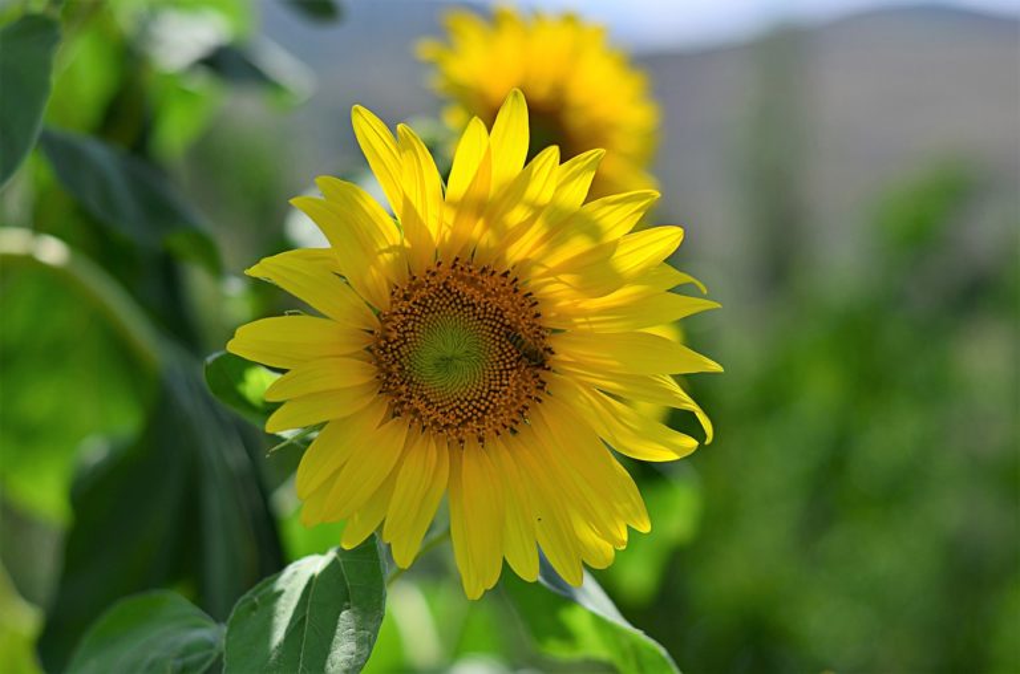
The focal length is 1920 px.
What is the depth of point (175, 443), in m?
0.765
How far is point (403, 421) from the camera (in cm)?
55.3
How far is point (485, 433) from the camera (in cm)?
55.7
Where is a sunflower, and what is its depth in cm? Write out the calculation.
Location: (478, 353)
Edges: (411, 130), (534, 576)
Apparent span = √((534 - 411)² + (576 - 130)²) = 463 px
Real span ≈ 13.0 cm
Distance from the camera = focal length · real span / apparent span = 1920 · 13.0 / 463 = 53.9 cm
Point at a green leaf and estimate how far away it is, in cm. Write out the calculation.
Location: (129, 197)
Edges: (43, 135), (219, 262)
Apparent span = √((219 - 43)² + (262 - 135)²) = 217 px
Real span ≈ 7.8 cm
Distance from the camera = focal length · real span / apparent span = 1920 · 7.8 / 217 = 69.0 cm
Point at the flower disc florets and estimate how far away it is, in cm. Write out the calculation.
Location: (461, 350)
Edges: (421, 275), (505, 431)
Apparent span = √((505 - 421)² + (431 - 275)²) = 177 px
Real span ≈ 5.2 cm
Distance from the camera = focal length · real span / apparent span = 1920 · 5.2 / 177 = 56.4 cm
